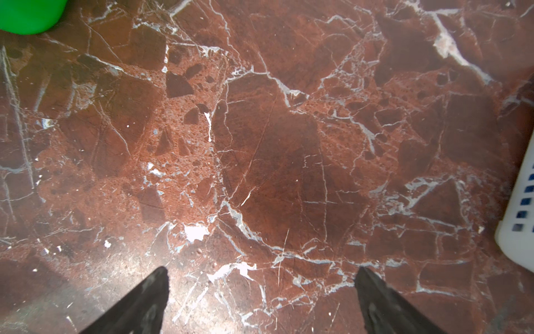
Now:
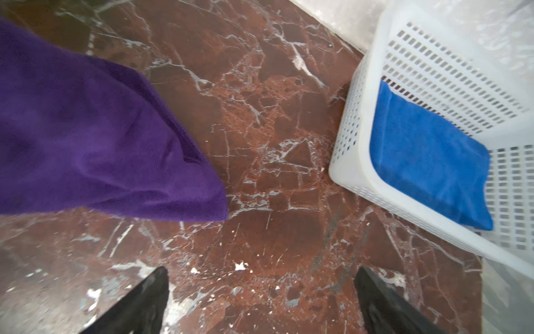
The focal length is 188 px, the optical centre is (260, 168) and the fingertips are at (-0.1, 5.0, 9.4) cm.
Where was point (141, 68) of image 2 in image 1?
[218, 82]
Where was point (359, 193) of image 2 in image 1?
out of view
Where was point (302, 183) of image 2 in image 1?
[443, 251]
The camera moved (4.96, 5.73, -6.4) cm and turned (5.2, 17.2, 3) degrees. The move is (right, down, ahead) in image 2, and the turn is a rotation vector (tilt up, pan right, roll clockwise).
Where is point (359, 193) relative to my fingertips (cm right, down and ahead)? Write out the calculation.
In image 1: out of view, so can't triangulate
Depth by eye ≈ 26.0 cm
Right of the camera ≈ 13.8 cm
Down from the camera ≈ 3.3 cm
From the fingertips = (right, down, depth) − fingertips = (13.8, 3.3, 26.0) − (-0.1, 5.0, 9.4) = (13.9, -1.7, 16.6) cm
Would the fingertips close on that exact spot? no
